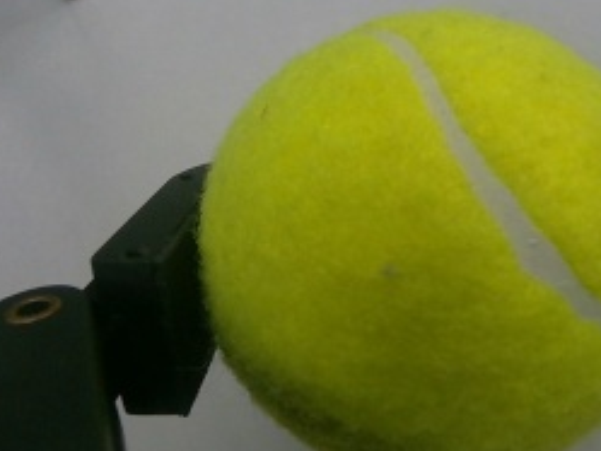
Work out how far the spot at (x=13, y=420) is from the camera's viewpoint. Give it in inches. about 2.3 inches
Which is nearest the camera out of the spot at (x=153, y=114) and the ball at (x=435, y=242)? the ball at (x=435, y=242)
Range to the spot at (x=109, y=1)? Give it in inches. about 8.5 inches
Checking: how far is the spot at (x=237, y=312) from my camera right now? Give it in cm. about 7.1 centimetres
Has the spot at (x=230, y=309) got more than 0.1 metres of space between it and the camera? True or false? false
